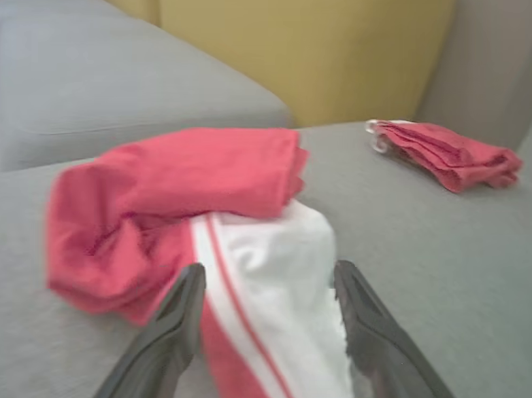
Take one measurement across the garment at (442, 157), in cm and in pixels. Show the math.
Physical span ≈ 20.4 cm
Edge pixels: (375, 134), (514, 182)
Span in the image = √((514 - 375)² + (182 - 134)²) = 147 px
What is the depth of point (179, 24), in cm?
123.1
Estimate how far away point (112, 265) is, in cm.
18.5
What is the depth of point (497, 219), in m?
0.38
